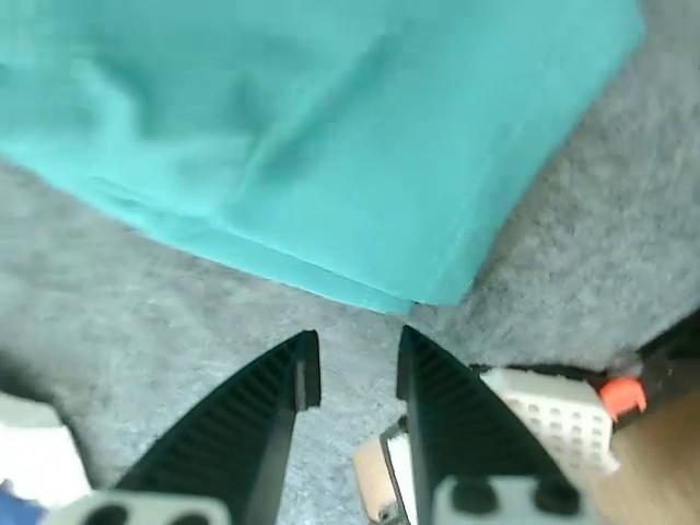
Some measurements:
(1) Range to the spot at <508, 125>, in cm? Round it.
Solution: 16 cm.
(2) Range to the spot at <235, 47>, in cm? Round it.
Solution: 14 cm.
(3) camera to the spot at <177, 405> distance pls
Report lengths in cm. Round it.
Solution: 21 cm.
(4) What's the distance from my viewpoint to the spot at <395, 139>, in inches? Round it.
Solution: 6 in.
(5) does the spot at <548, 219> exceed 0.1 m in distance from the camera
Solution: Yes.
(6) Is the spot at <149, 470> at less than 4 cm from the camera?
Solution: No.
